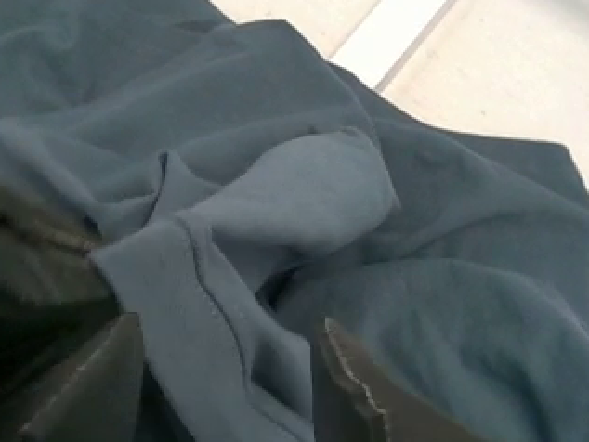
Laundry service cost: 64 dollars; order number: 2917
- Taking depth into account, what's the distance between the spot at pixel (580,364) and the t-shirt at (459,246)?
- 3 inches
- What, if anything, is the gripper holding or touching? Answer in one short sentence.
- A fold of blue-grey fabric lies between its fingers, though the photo doesn't make clear whether it is gripped.
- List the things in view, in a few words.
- crumpled blue-grey cloth, gripper fingers, pale surface with a white strip
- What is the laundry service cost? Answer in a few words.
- 64 dollars
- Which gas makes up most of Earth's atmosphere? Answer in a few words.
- Nitrogen
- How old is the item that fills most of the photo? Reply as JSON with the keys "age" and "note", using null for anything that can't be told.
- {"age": null, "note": "The photo can't show how old it is."}
